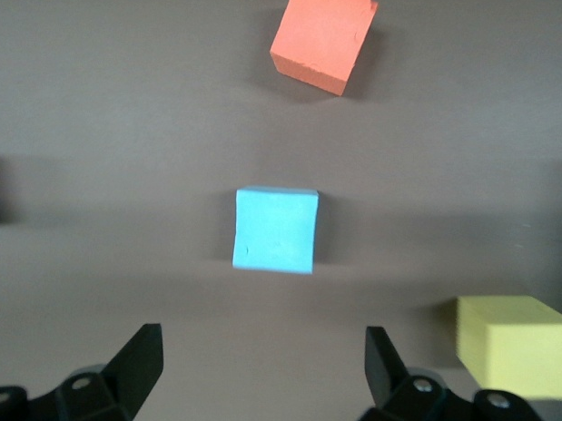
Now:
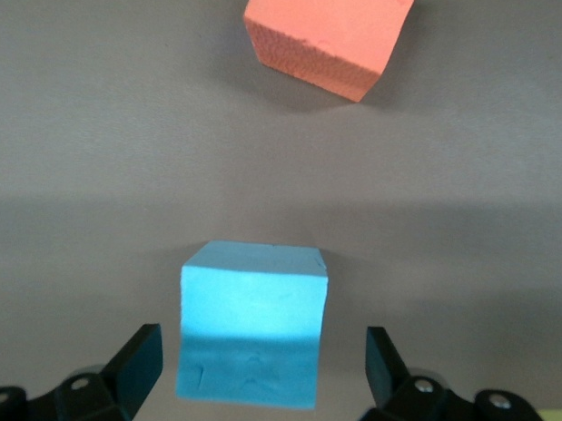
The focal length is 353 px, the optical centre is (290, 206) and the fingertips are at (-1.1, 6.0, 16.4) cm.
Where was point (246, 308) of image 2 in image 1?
[272, 214]
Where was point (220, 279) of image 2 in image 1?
[258, 197]
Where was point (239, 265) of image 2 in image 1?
[268, 190]
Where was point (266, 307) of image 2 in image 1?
[283, 214]
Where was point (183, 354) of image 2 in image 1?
[237, 241]
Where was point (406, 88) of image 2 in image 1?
[371, 86]
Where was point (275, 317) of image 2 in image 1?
[288, 220]
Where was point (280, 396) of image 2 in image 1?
[290, 265]
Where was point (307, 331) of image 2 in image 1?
[306, 228]
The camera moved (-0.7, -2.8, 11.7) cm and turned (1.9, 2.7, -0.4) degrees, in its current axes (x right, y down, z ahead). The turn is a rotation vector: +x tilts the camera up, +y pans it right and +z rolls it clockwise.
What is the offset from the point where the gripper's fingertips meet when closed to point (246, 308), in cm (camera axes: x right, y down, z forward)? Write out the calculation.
Same point in image 1: (272, 214)
Lens distortion: small
Without the rotation = (272, 214) rotated by (-1.9, -2.7, 0.4) degrees = (255, 226)
Parallax in y = 226 - 308 = -82 px
Pixels from centre = 226 - 206 = 20 px
Depth = (focal length * move down - pixels from centre * move ahead) / parallax = (353 * (-2.8) - 20 * 11.7) / (-82) = (-988.4 - 234) / (-82) = -1222.4 / (-82) = 14.9 cm
Right of the camera = (x - centre x) * depth / focal length = (246 - 290) * 14.9 / 353 = -1.9 cm
Down from the camera = (y - centre y) * depth / focal length = (308 - 206) * 14.9 / 353 = 4.3 cm
Offset = (right, down, depth) - fingertips = (-1.9, 4.3, 14.9) - (-1.1, 6.0, 16.4) = (-0.8, -1.7, -1.5) cm
Is that point where the fingertips would close? no
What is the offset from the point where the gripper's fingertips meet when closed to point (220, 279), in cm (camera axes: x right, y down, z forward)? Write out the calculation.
Same point in image 1: (258, 197)
Lens distortion: small
Without the rotation = (258, 197) rotated by (-1.9, -2.7, 0.4) degrees = (241, 208)
Parallax in y = 208 - 279 = -71 px
Pixels from centre = 208 - 206 = 2 px
Depth = (focal length * move down - pixels from centre * move ahead) / parallax = (353 * (-2.8) - 2 * 11.7) / (-71) = (-988.4 - 23.4) / (-71) = -1011.8 / (-71) = 14.3 cm
Right of the camera = (x - centre x) * depth / focal length = (220 - 290) * 14.3 / 353 = -2.8 cm
Down from the camera = (y - centre y) * depth / focal length = (279 - 206) * 14.3 / 353 = 3.0 cm
Offset = (right, down, depth) - fingertips = (-2.8, 3.0, 14.3) - (-1.1, 6.0, 16.4) = (-1.7, -3.0, -2.1) cm
Is that point where the fingertips would close? no
